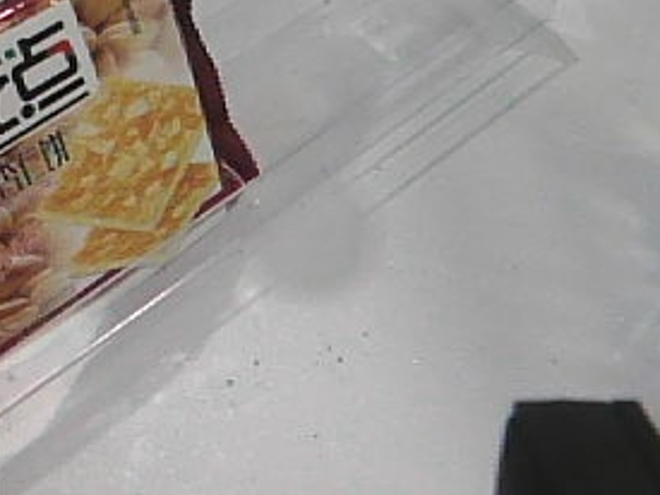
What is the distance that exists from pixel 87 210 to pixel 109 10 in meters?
0.071

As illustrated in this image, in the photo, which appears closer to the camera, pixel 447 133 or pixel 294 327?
pixel 294 327

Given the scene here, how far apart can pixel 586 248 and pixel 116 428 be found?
192mm

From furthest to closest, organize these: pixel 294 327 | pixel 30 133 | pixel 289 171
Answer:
pixel 289 171
pixel 294 327
pixel 30 133

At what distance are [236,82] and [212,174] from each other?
8.3 centimetres

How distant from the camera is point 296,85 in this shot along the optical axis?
0.502m

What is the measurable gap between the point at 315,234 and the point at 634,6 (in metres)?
0.194

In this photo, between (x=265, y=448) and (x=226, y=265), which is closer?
(x=265, y=448)

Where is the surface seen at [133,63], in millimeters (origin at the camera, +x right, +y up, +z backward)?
(-64, 60, -380)

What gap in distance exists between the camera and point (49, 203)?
0.383 meters

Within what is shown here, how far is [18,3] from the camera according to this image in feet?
1.137

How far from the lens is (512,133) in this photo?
0.494m

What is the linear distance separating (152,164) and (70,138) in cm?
3.9

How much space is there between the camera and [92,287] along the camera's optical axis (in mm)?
415

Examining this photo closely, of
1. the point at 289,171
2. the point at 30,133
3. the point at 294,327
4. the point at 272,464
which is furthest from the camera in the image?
the point at 289,171

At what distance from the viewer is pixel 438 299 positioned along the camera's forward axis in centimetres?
44.6

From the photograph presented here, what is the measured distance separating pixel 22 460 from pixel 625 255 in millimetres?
237

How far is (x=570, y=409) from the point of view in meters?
0.112

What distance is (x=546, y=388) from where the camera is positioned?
42.7 centimetres

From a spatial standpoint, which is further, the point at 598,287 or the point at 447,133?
the point at 447,133

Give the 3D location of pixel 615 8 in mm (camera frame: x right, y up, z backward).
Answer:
(129, 108, -537)

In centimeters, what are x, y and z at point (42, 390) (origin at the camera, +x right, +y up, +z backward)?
(-10.2, -5.1, -41.4)

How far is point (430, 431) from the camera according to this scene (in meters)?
0.415
